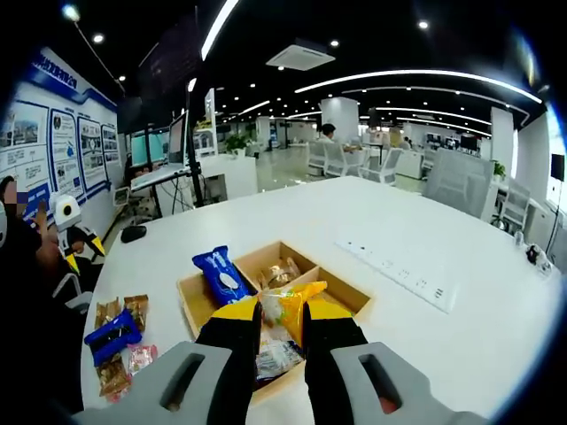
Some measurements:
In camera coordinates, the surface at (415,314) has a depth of 0.20 m.
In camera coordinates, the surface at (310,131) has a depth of 4.78 m.
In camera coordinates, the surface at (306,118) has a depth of 4.78 m.
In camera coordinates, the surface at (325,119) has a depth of 4.58 m.
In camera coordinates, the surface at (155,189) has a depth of 1.38 m.
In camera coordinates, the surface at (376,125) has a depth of 3.05 m.
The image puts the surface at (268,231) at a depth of 0.47 m.
